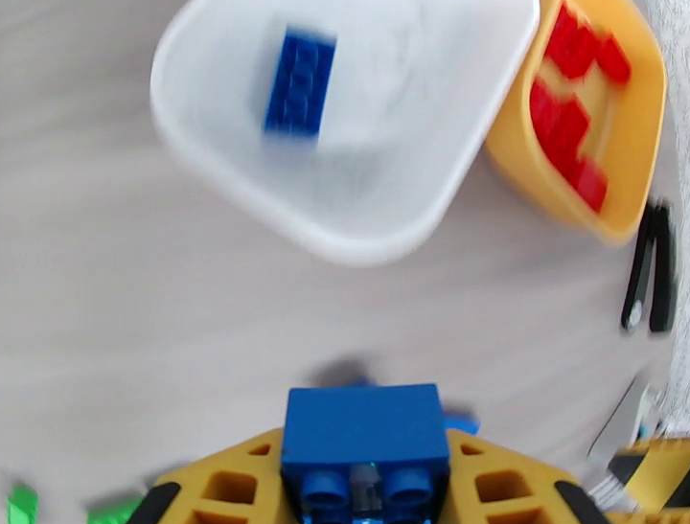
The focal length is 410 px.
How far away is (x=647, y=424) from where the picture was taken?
1.188 ft

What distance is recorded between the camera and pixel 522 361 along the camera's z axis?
1.038 feet

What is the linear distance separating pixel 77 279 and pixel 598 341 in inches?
18.15

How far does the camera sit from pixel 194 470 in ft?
0.214

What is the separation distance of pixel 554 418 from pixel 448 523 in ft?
1.195

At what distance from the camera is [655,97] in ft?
0.899

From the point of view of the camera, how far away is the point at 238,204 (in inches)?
9.06

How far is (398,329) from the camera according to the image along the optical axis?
27.3 cm

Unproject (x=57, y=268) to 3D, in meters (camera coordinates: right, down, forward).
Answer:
(-0.177, 0.005, 0.197)

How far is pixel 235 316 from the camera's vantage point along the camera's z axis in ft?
0.777

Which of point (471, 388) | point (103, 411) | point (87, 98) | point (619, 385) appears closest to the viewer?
point (87, 98)

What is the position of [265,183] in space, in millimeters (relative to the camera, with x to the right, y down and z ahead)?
(-45, -45, 226)

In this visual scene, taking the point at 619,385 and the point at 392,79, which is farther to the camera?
the point at 619,385

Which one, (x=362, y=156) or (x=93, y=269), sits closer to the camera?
(x=93, y=269)

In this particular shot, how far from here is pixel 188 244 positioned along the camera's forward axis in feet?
0.733

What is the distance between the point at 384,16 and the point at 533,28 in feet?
0.338

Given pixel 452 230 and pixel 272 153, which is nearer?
pixel 272 153

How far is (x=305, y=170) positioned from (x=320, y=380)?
136 mm

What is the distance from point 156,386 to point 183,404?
2.1 centimetres

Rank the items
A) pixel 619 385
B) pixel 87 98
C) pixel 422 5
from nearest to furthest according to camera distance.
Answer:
pixel 87 98
pixel 422 5
pixel 619 385

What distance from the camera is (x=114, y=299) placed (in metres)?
0.211

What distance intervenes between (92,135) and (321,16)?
16.4cm

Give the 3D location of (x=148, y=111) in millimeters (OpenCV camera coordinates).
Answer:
(-118, -89, 205)
